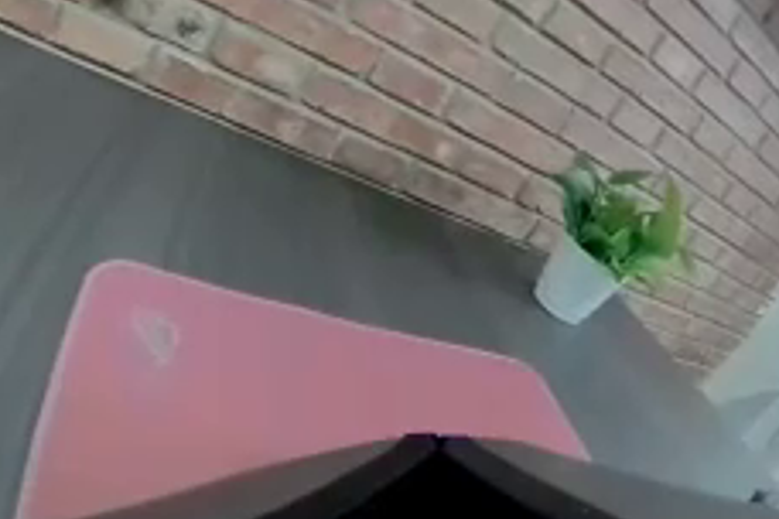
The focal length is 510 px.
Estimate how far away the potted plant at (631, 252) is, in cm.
64.6
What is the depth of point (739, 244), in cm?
102.0
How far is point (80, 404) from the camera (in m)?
0.214
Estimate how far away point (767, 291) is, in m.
1.148
